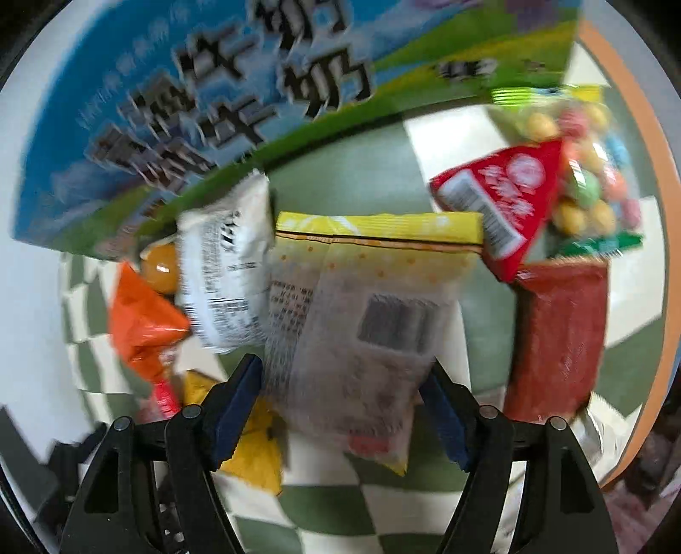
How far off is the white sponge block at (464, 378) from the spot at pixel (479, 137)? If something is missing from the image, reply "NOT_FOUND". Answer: NOT_FOUND
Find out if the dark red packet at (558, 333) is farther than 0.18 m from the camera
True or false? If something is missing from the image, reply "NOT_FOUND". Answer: False.
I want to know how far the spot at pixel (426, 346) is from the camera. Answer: 0.094 m.
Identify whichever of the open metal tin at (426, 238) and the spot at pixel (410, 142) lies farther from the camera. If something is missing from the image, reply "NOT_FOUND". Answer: NOT_FOUND
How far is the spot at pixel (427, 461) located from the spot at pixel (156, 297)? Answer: 0.184 m.
